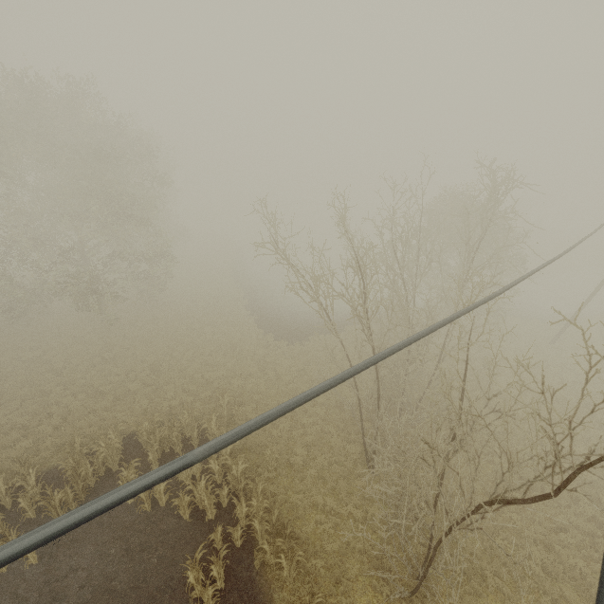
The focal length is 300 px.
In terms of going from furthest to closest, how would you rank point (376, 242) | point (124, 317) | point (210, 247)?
point (376, 242) → point (210, 247) → point (124, 317)

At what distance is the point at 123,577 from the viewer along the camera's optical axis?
997cm

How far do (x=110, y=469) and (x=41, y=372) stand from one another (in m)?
11.0

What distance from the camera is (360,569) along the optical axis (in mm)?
10224

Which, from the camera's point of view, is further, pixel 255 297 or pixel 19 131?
pixel 255 297

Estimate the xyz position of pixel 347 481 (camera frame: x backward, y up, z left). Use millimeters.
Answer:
(-13192, -7790, -1974)

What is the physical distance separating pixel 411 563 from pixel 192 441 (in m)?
10.5

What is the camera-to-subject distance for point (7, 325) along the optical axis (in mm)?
25100

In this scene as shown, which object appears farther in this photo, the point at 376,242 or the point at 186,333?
the point at 376,242

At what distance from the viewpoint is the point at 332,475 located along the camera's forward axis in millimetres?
13073

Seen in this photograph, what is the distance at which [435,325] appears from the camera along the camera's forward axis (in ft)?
9.36

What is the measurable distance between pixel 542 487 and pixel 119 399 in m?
21.5

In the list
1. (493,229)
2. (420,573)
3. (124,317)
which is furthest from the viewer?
(124,317)

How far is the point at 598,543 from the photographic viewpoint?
10.8 metres

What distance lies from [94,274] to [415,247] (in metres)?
25.6

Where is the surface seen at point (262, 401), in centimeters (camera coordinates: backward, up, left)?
(-1746, -573, 229)

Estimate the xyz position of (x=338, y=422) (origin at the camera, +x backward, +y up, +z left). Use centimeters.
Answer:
(-1596, -634, -194)

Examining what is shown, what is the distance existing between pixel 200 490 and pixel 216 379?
815cm

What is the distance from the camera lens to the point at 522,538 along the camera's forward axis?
11.2 meters

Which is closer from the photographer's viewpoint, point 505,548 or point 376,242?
point 505,548

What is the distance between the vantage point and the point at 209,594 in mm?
8942
